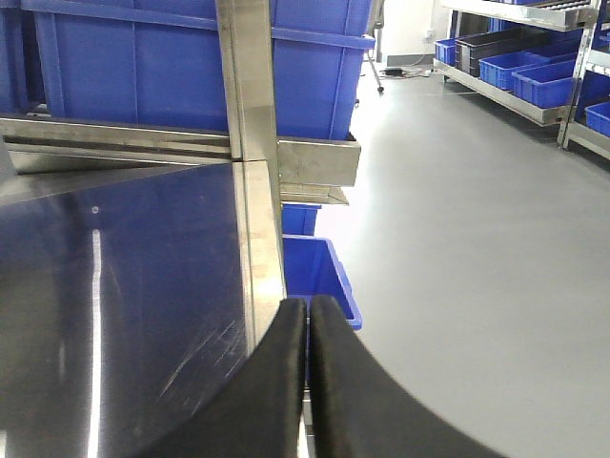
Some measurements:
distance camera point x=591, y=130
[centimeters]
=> 266.1 cm.
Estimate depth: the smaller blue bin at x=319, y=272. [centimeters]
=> 127.0 cm.
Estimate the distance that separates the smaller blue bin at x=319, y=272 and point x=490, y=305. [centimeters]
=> 67.9 cm.
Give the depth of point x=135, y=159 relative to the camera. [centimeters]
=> 65.7 cm.
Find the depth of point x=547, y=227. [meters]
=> 2.045 m.
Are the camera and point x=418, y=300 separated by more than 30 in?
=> Yes.
